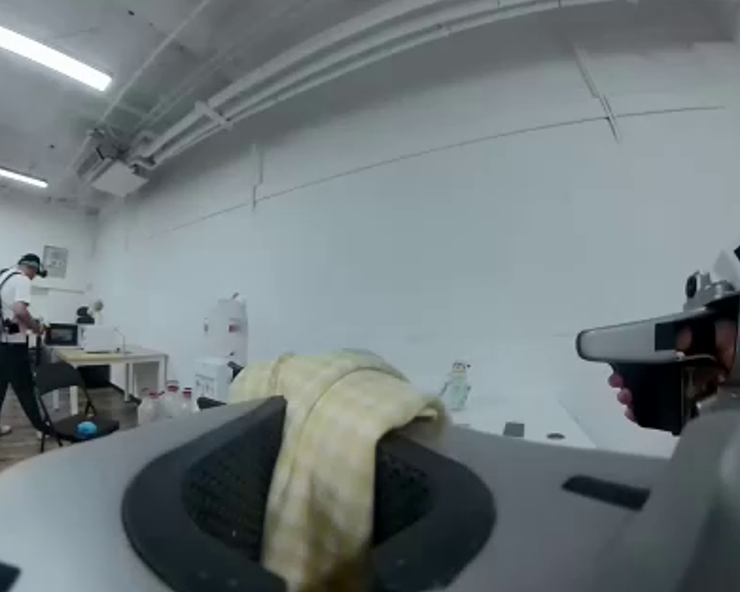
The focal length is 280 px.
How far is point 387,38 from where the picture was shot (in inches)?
51.11

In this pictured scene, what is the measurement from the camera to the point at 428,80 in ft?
5.40

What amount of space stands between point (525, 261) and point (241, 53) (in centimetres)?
279.7

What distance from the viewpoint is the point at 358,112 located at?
182.4 centimetres

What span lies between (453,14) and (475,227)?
1.20 metres

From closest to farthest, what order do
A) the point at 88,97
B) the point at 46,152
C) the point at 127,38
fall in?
the point at 127,38 → the point at 88,97 → the point at 46,152

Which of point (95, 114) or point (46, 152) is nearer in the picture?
point (95, 114)

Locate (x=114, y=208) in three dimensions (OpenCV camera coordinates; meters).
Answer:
(-4.183, -1.393, 3.383)

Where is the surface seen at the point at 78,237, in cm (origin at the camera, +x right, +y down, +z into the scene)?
(-514.4, -94.0, 336.6)

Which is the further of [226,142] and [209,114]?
[226,142]

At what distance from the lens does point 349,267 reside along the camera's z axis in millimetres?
1794

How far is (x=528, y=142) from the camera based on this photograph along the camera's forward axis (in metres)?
1.43

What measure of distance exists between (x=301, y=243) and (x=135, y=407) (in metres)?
2.97

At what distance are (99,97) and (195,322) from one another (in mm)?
2700

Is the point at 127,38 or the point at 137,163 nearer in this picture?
the point at 127,38

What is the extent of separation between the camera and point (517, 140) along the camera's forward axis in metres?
1.45

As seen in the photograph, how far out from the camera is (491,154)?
59.24 inches

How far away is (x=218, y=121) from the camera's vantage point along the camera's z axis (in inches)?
69.51

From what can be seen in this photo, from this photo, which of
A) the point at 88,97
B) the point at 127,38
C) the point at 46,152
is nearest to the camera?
the point at 127,38

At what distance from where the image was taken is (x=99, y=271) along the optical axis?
345.4cm

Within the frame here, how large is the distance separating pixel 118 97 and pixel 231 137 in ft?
3.74

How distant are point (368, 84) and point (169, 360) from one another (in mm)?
3150

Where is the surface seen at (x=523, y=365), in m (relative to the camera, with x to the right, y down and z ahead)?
(0.772, 0.354, 1.417)
